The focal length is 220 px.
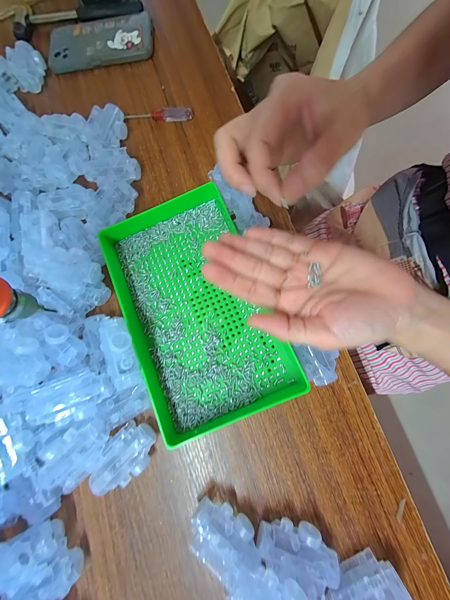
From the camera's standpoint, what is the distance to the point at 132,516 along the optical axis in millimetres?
243

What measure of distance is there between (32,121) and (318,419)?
529 millimetres

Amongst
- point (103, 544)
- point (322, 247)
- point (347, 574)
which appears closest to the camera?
point (322, 247)

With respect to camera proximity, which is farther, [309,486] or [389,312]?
[309,486]

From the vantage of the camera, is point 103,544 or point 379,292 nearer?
point 379,292

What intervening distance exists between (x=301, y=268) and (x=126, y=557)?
13.68 inches

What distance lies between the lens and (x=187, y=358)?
0.834 feet

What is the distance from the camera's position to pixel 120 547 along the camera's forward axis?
23.9cm

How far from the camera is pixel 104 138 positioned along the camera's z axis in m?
0.300

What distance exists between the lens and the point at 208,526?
0.211m

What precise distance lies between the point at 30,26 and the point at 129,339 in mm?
532

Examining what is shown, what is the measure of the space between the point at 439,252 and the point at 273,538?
356 mm

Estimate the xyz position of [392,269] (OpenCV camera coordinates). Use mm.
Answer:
(122, -22, 163)

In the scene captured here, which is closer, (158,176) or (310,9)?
(158,176)

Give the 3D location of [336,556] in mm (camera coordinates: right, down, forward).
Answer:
(103, 237, 208)

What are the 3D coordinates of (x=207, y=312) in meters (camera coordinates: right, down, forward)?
(-0.020, 0.014, 0.260)

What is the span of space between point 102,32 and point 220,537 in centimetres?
66.6

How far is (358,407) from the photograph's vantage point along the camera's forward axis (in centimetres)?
23.7

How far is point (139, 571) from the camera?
0.236 m

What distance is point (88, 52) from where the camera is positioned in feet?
1.113

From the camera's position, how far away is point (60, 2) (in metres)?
0.390

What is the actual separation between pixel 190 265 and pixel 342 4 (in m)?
0.468

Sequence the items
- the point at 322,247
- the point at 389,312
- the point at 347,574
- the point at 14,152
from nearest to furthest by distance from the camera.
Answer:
the point at 389,312
the point at 322,247
the point at 347,574
the point at 14,152
